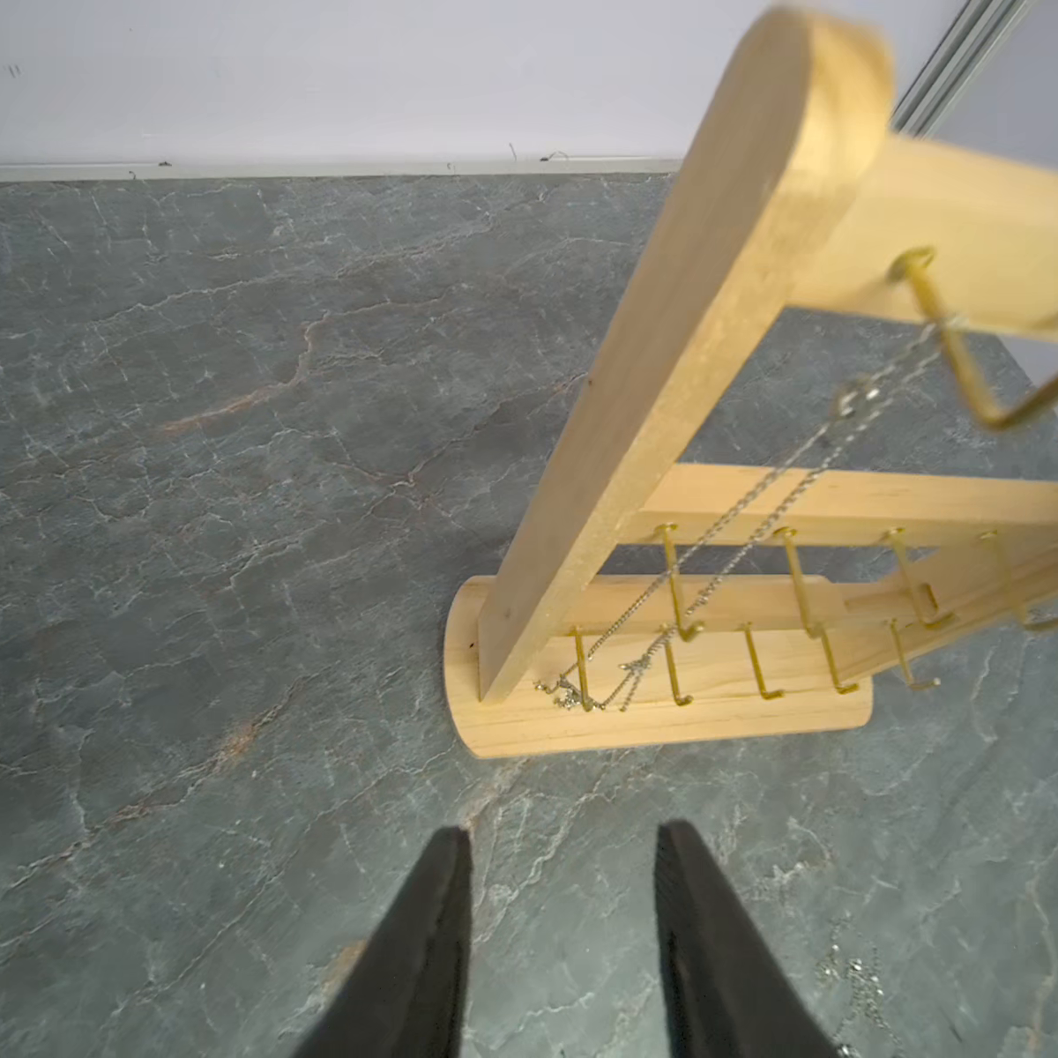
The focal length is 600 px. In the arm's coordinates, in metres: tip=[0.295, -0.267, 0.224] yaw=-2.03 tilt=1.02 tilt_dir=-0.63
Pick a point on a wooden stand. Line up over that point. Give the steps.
Wooden stand: at (830, 214)
Where the gripper would land: (434, 881)
Gap right in the picture ≈ 0.020 m
Gap up in the picture ≈ 0.067 m
Picture right, in the arm's axes = (cos(yaw), sin(yaw)) = (cos(-2.03), sin(-2.03)) = (-0.443, -0.896)
Picture up, in the arm's axes = (-sin(yaw), cos(yaw)) = (0.896, -0.443)
Move = gap right × picture right + gap up × picture up = 0.020 × (-0.443, -0.896) + 0.067 × (0.896, -0.443) = (0.051, -0.048) m
Target = tip + move = (0.295, -0.267) + (0.051, -0.048) = (0.346, -0.315) m
Length of the move = √(0.051² + (-0.048)²) = 0.070 m
Lined up before moving (within 0.02 m)? 0.070 ≥ 0.02, so no
